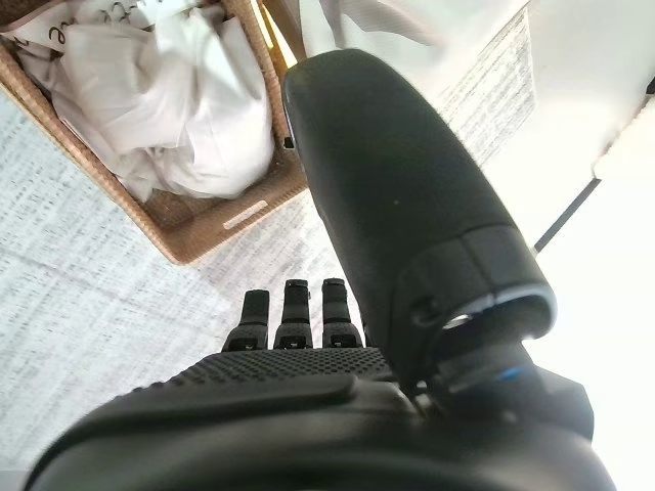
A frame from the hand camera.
Prompt: Checking: how far is the point at <266, 203> from my camera right now? Tell me briefly.
Response: Estimated at 63.8 cm.

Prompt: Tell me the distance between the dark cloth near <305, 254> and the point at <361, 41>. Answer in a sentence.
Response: No dark cloth in view, so I can't say.

Prompt: Depth to the basket near <204, 230>, please. Tell me briefly.
Response: 62.4 cm or so.

Prompt: Quick check: how far is the point at <261, 206> from the point at <64, 122>? Tell me briefly.
Response: Looks like 32.2 cm.

